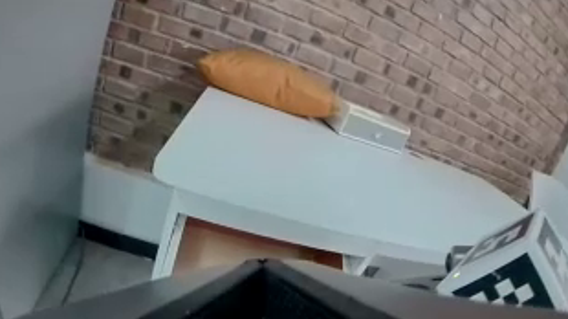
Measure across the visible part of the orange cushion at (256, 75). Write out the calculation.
True size ~ 35.8 cm
Opposite edges: (204, 57), (335, 104)
Size in the image = sqrt((335 - 204)**2 + (104 - 57)**2) = 139 px
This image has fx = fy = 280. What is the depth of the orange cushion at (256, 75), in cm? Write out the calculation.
Distance from the camera = focal length * true size / size in the image = 280 * 35.8 / 139 = 72.1 cm
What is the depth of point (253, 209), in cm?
29.5
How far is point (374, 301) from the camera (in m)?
0.071
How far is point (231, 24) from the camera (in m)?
0.798
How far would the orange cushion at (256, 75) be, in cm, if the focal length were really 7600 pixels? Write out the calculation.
Distance from the camera = focal length * true size / size in the image = 7600 * 35.8 / 139 = 1957.4 cm
